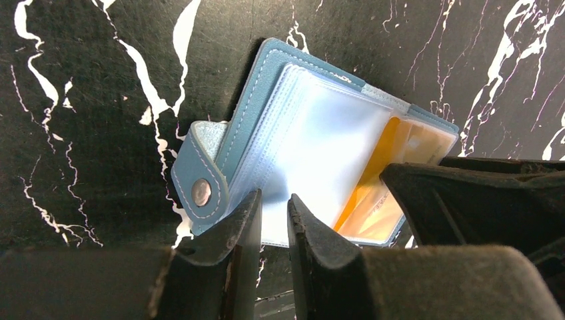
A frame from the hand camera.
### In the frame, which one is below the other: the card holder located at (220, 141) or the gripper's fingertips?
the gripper's fingertips

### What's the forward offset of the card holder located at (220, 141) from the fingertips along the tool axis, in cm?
1.0 centimeters

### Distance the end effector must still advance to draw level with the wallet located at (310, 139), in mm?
22 millimeters

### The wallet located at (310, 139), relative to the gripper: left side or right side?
right

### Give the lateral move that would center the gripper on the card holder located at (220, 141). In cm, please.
2.3 centimeters to the left

